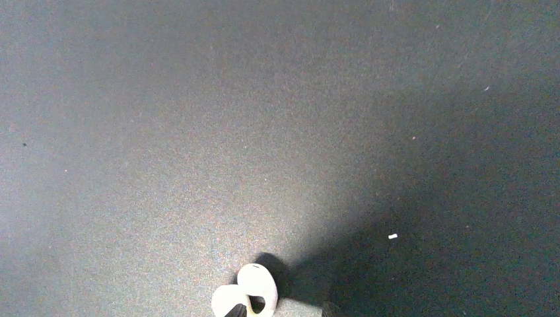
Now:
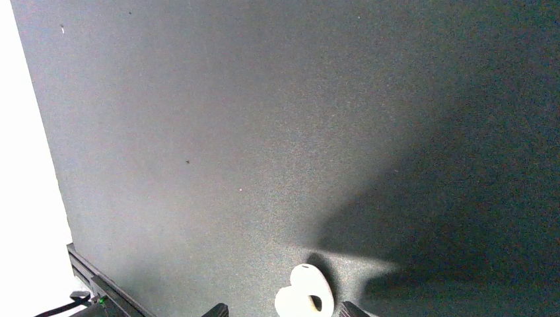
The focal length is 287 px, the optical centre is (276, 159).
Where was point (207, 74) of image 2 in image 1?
[55, 75]
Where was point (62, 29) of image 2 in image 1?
out of view
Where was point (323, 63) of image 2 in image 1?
[131, 86]
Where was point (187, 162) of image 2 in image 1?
[24, 144]
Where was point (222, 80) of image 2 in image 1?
[66, 82]
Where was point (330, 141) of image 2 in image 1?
[128, 138]
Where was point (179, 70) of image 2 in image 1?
[33, 65]
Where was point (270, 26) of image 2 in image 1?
[104, 53]
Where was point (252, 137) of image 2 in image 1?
[81, 129]
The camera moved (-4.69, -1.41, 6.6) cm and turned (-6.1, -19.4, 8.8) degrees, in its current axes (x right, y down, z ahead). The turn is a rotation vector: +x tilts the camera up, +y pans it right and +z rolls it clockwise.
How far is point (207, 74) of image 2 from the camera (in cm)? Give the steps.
In image 1: (55, 75)
Lens distortion: small
Without the rotation = (55, 75) rotated by (6.1, 19.4, -8.8) degrees = (167, 82)
Parallax in x = 167 - 207 = -40 px
Pixels from centre = 167 - 276 = -109 px
Depth = (focal length × move right - pixels from centre × move ahead) / parallax = (287 × (-4.69) - (-109) × 6.6) / (-40) = (-1346.03 - (-719.4)) / (-40) = -626.63 / (-40) = 15.7 cm
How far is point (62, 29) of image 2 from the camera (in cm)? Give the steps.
In image 1: out of view, so can't triangulate
Depth by eye ≈ 31.5 cm
